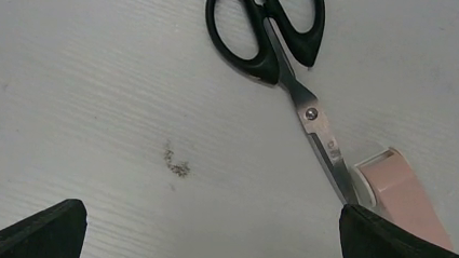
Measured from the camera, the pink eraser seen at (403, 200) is 218 mm away.
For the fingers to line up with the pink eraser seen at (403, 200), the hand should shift 97 mm to the right.
